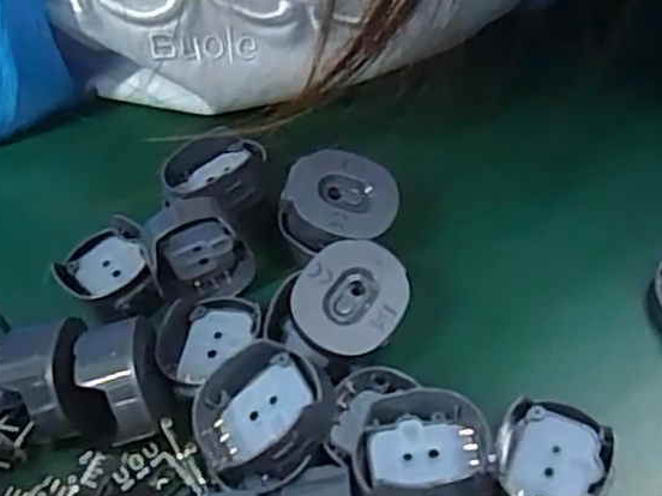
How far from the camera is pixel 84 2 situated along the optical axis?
221mm

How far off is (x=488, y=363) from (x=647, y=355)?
0.128ft

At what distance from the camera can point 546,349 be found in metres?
0.191

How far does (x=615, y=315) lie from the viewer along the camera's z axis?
0.637ft

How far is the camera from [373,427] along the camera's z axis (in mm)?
166

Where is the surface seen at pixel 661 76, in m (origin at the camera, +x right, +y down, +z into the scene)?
(0.098, -0.051, 0.219)

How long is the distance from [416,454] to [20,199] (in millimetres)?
165

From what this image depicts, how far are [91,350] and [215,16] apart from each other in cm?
10.0

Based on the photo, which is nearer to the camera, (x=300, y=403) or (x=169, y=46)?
(x=300, y=403)

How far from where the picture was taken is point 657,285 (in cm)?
18.7

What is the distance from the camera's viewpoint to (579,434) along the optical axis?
0.168 m

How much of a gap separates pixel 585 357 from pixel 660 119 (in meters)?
0.079

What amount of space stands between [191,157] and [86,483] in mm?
88

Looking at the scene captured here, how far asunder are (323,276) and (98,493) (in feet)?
0.233

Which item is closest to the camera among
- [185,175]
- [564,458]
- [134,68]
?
[564,458]

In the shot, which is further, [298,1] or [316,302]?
[298,1]

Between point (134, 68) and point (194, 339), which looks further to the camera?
point (134, 68)

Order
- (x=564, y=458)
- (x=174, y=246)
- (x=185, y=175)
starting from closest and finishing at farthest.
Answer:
(x=564, y=458), (x=174, y=246), (x=185, y=175)

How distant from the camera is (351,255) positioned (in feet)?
0.603

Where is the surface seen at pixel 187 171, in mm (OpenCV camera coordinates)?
(-40, -21, 220)

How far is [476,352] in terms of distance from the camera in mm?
190

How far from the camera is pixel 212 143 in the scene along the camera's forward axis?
0.728 ft

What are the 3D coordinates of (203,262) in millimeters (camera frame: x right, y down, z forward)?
(-33, 4, 205)
